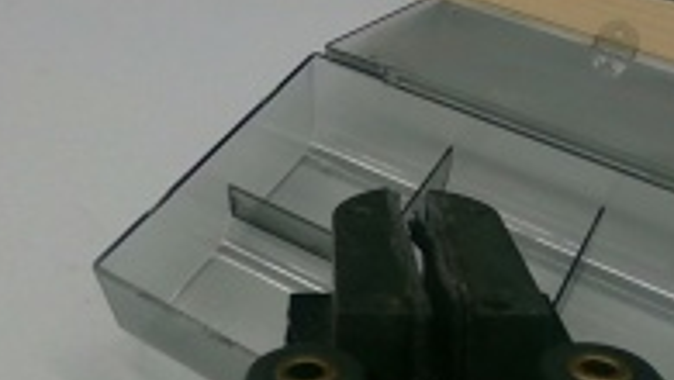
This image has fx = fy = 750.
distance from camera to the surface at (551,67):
35 cm
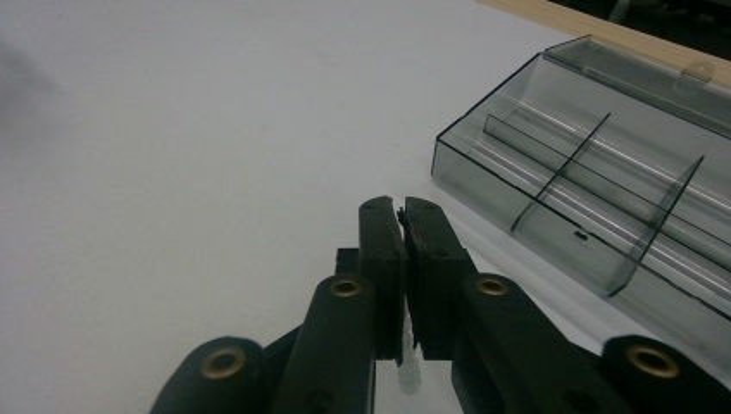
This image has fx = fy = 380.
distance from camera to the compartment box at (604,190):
23 cm
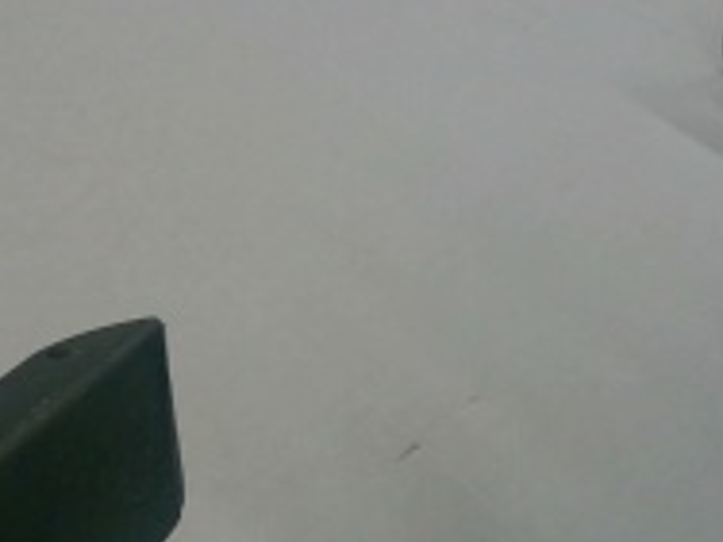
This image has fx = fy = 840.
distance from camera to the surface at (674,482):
17 cm
